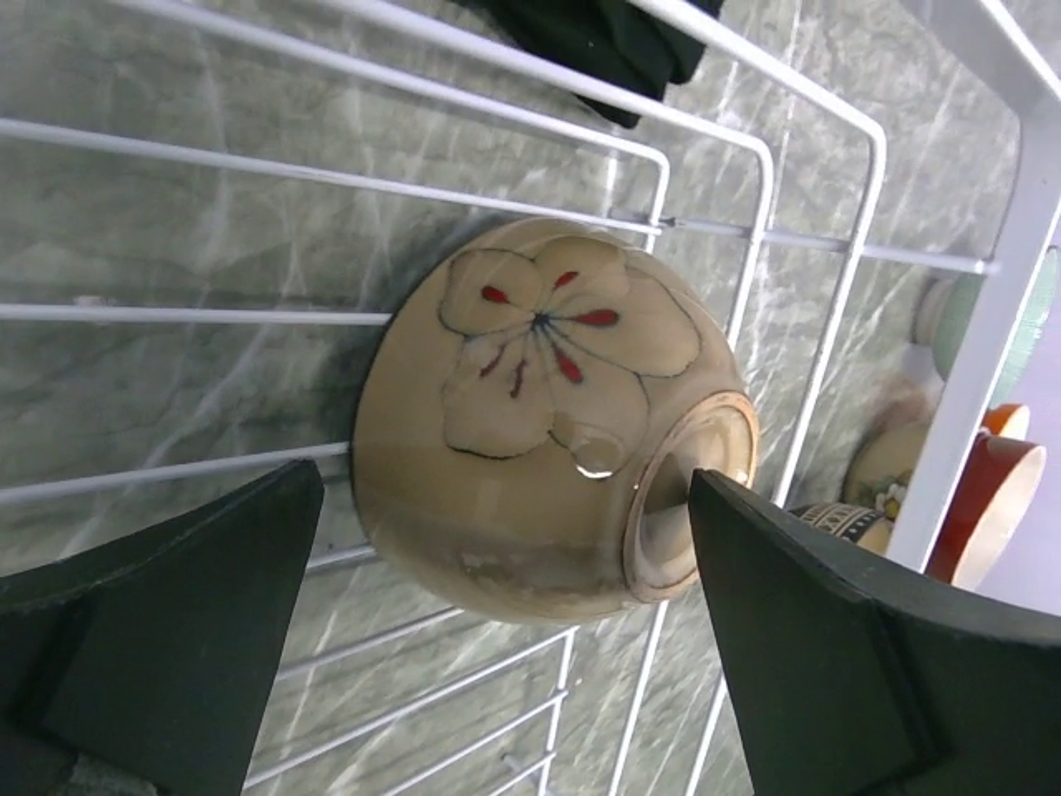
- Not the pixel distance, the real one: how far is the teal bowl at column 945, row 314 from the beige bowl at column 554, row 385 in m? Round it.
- Roughly 0.40 m.
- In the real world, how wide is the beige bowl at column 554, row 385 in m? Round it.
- Roughly 0.08 m.
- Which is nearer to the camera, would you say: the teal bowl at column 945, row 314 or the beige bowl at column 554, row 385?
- The beige bowl.
